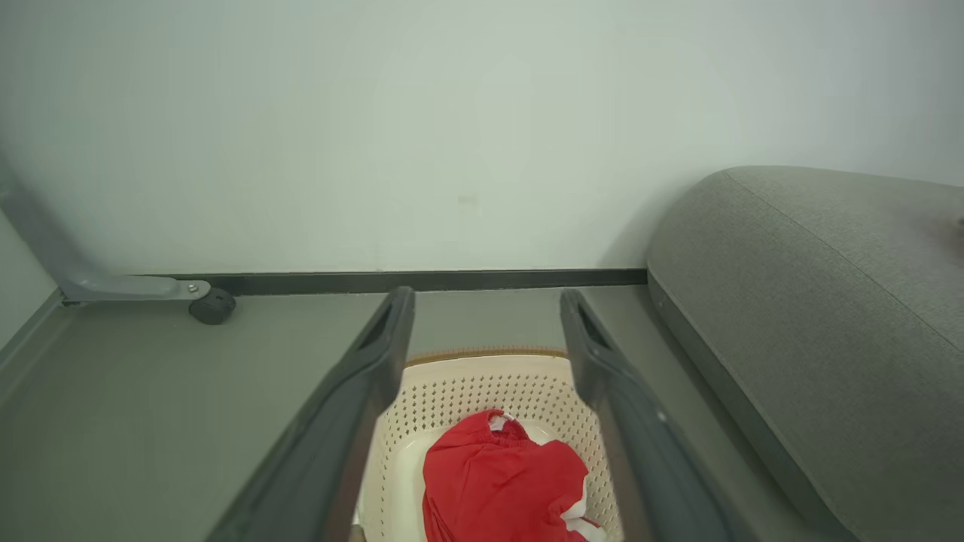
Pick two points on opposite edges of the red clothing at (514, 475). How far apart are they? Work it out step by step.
True span ≈ 20.3 cm
Edges: (424, 475), (586, 475)
Span in pixels = 586 - 424 = 162 px
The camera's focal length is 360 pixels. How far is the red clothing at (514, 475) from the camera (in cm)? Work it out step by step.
Depth = focal length · true span / span in pixels = 360 · 20.3 / 162 = 45.1 cm
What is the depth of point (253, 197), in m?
0.545
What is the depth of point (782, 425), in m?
0.455
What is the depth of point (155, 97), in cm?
43.4
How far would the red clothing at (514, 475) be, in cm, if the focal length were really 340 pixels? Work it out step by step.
Depth = focal length · true span / span in pixels = 340 · 20.3 / 162 = 42.6 cm
